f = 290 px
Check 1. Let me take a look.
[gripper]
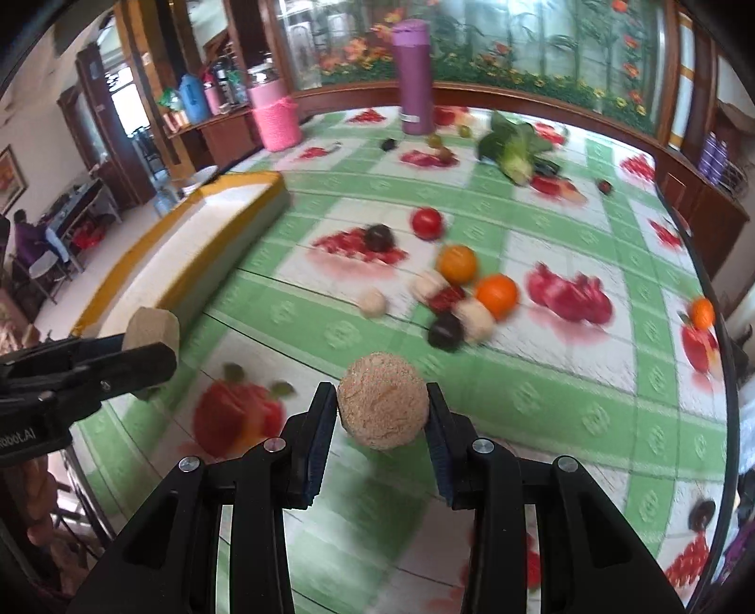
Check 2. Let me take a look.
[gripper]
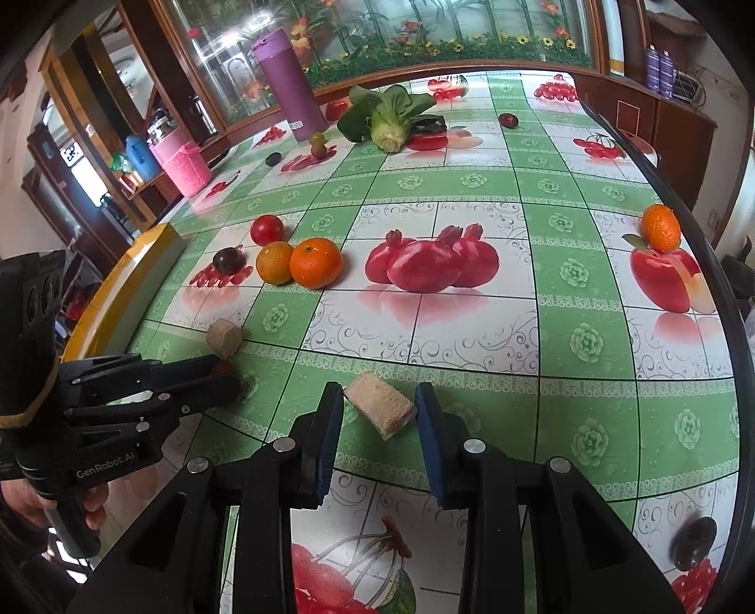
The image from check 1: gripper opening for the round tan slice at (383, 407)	1.3 in
